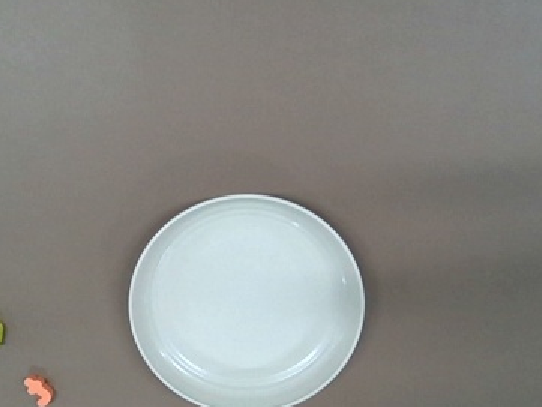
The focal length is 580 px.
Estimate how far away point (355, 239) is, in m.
0.494
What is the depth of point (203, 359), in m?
0.522
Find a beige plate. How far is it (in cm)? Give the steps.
Position in the image: (245, 305)
Endpoints: (128, 305), (364, 305)
Apparent size = 364 - 128 = 236 px
Real size ≈ 19.9 cm
Distance from the camera = focal length * real size / apparent size = 580 * 19.9 / 236 = 48.9 cm
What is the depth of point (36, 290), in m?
0.512
